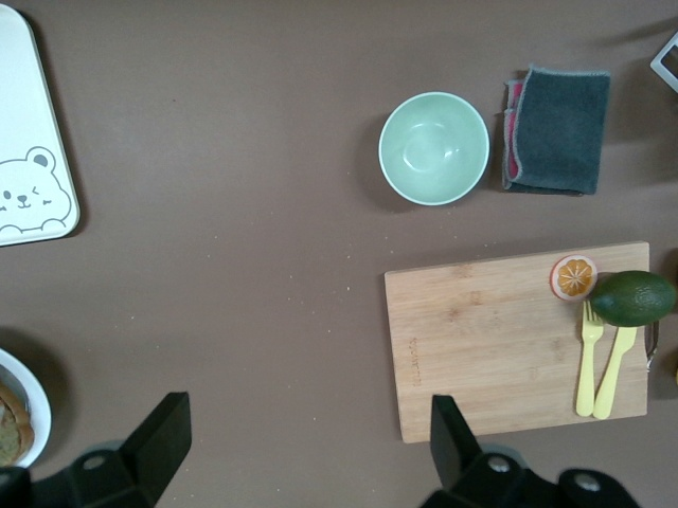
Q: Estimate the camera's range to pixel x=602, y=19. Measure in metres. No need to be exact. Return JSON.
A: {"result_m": 0.46}
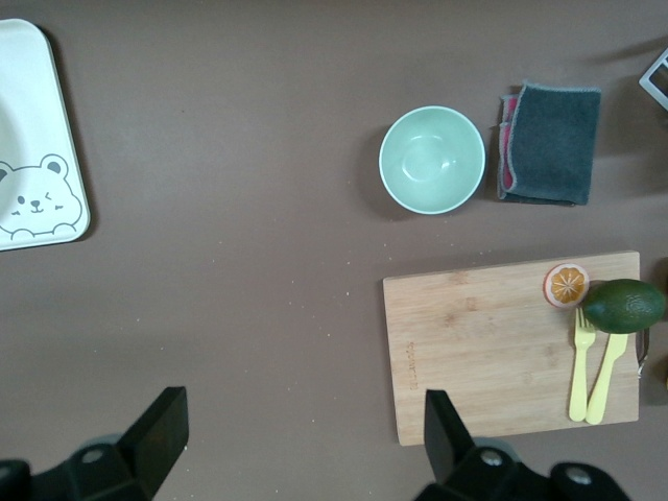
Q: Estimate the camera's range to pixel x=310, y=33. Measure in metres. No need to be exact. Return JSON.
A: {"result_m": 0.48}
